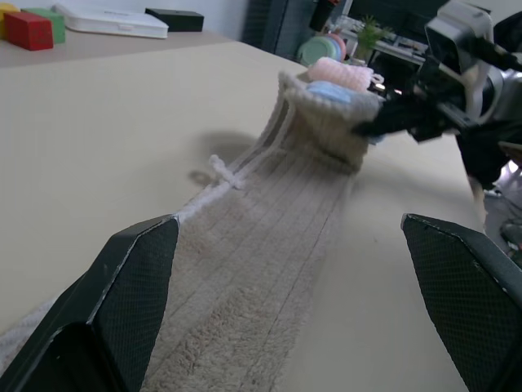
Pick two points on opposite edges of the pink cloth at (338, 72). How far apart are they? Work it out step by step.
True size ≈ 14.2 cm
Endpoints: (310, 66), (371, 81)
Size in the image = √((371 − 310)² + (81 − 66)²) = 63 px
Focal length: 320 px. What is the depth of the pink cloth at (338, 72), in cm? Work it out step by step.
Distance = focal length × true size ÷ size in the image = 320 × 14.2 ÷ 63 = 72.1 cm
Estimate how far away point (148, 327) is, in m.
0.074
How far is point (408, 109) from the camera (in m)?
0.316
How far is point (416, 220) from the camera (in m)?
0.093
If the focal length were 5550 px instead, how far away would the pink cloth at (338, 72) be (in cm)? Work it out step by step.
Distance = focal length × true size ÷ size in the image = 5550 × 14.2 ÷ 63 = 1251.0 cm
